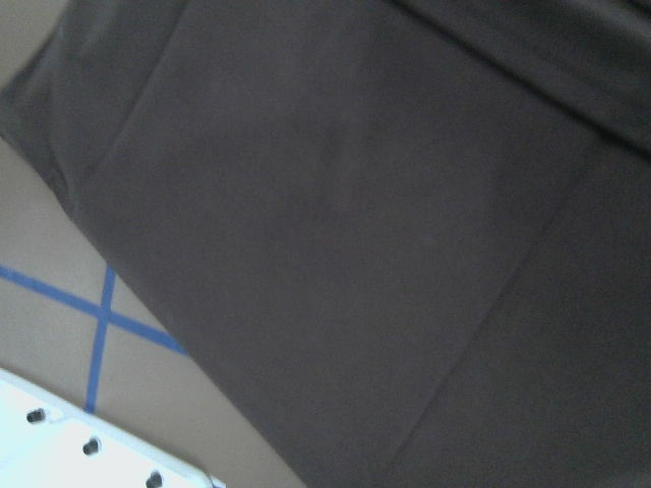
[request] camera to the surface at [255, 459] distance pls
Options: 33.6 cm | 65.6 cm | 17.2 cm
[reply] 33.6 cm
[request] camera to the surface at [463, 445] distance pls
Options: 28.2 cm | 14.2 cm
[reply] 28.2 cm
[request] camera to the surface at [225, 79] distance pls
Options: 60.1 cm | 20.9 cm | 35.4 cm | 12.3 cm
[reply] 35.4 cm
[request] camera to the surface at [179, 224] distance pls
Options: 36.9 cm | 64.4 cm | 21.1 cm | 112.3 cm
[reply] 36.9 cm
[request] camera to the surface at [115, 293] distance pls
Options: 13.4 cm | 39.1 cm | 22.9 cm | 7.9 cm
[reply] 39.1 cm
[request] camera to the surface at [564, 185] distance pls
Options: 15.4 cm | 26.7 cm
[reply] 26.7 cm
